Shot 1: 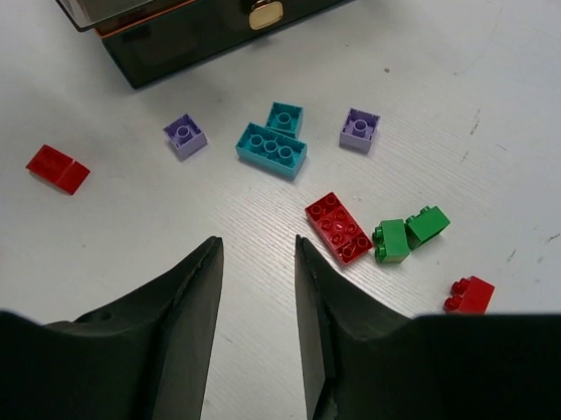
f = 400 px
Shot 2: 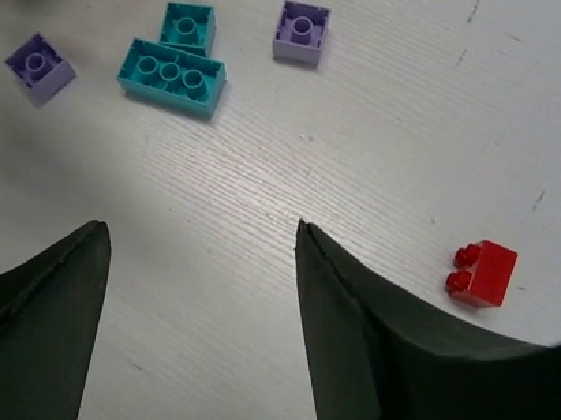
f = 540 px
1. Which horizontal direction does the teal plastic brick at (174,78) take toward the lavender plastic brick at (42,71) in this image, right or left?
left
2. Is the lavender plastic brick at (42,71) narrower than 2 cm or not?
no
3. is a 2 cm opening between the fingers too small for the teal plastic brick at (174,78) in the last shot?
yes
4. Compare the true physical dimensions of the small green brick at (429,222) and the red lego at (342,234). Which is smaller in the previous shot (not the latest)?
the small green brick
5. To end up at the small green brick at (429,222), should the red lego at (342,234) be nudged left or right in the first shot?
right
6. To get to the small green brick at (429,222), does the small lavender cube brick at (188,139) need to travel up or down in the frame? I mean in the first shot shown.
down
